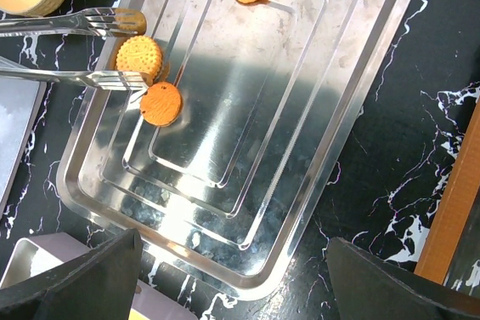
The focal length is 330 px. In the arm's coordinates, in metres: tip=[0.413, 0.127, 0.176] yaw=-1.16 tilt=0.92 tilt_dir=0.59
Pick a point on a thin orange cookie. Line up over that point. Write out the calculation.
Thin orange cookie: at (161, 101)
Where the gripper would land: (274, 227)
Error right in the picture ≈ -0.106 m
Error up in the picture ≈ 0.124 m
Picture right, in the arm's axes = (cos(yaw), sin(yaw)) = (cos(-1.16), sin(-1.16)) = (0.399, -0.917)
Picture up, in the arm's axes = (-sin(yaw), cos(yaw)) = (0.917, 0.399)
Move = error right * picture right + error up * picture up = -0.106 * (0.399, -0.917) + 0.124 * (0.917, 0.399) = (0.071, 0.147) m
New position = tip + move = (0.413, 0.127) + (0.071, 0.147) = (0.484, 0.274) m
Length of the move = sqrt(0.071^2 + 0.147^2) = 0.163 m
Already lined up (within 0.02 m)? 0.163 >= 0.02, so no
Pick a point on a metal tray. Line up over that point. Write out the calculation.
Metal tray: at (218, 188)
Where the gripper would land: (274, 227)
Error right in the picture ≈ -0.052 m
Error up in the picture ≈ 0.038 m
Picture right, in the arm's axes = (cos(yaw), sin(yaw)) = (cos(-1.16), sin(-1.16)) = (0.399, -0.917)
Picture up, in the arm's axes = (-sin(yaw), cos(yaw)) = (0.917, 0.399)
Move = error right * picture right + error up * picture up = -0.052 * (0.399, -0.917) + 0.038 * (0.917, 0.399) = (0.014, 0.063) m
New position = tip + move = (0.413, 0.127) + (0.014, 0.063) = (0.427, 0.190) m
Length of the move = sqrt(0.014^2 + 0.063^2) = 0.065 m
Already lined up (within 0.02 m)? 0.065 >= 0.02, so no
